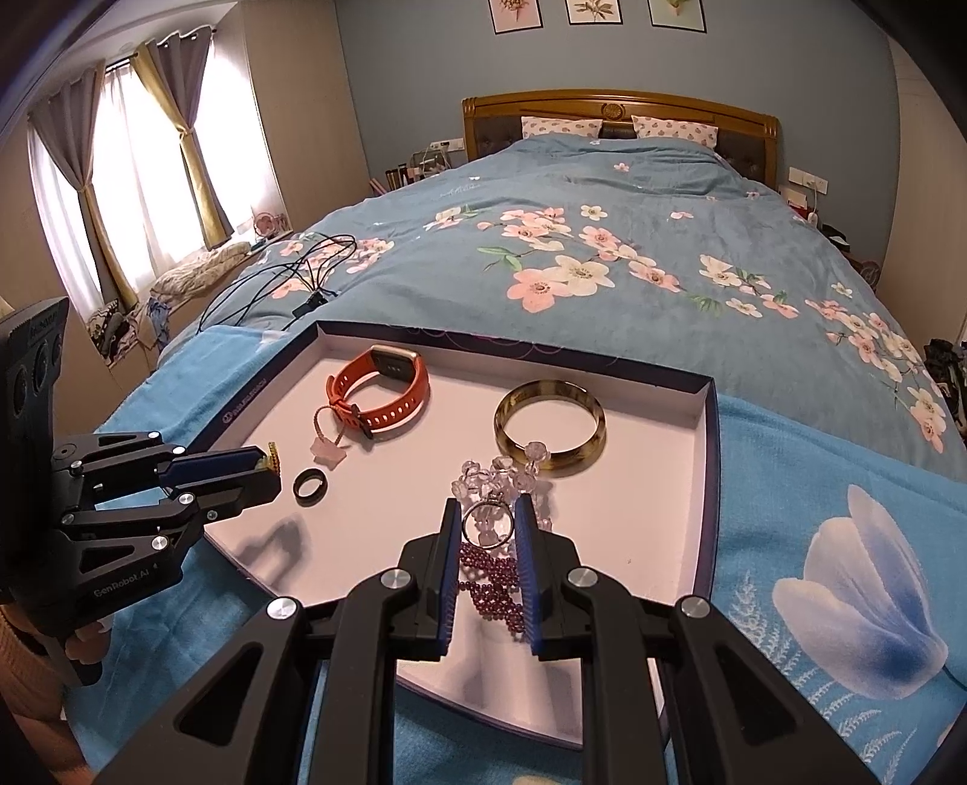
[request] Is the orange watch at a larger or smaller distance from the camera than the tray located at (x=639, y=513)? Say farther or closer.
[reply] farther
[request] Taking the tray located at (x=639, y=513) as the fixed target, in which direction, right or left, must the orange watch travel within the frame?
[reply] right
[request] Using the orange watch as the origin, is the tray located at (x=639, y=513) up or down along the image's vertical axis?
[reply] down
[request] Is the orange watch narrow enough to fit in a gripper that opens to 10 centimetres? Yes or no?
[reply] yes
